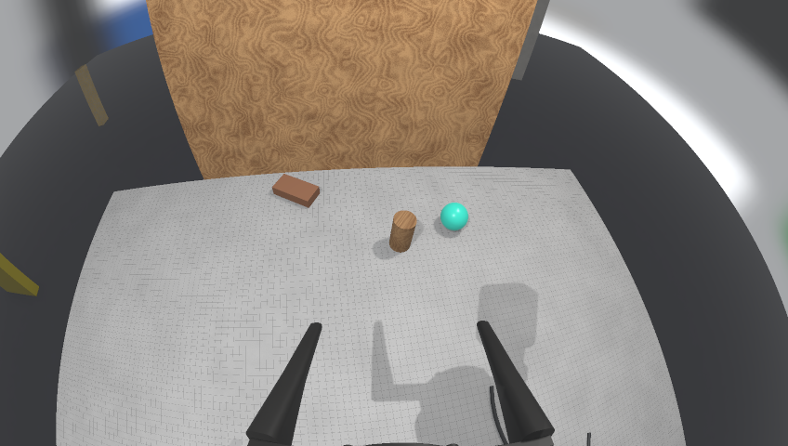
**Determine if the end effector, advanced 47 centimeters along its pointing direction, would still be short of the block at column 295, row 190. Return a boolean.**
false

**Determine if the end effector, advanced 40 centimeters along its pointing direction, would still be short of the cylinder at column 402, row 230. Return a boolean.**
false

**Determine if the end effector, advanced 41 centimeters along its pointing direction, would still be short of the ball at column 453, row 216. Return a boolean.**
false

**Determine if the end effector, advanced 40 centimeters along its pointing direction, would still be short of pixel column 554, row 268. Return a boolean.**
false

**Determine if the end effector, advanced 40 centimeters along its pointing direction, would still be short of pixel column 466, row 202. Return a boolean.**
false

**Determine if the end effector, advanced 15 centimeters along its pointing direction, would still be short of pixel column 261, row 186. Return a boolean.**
true

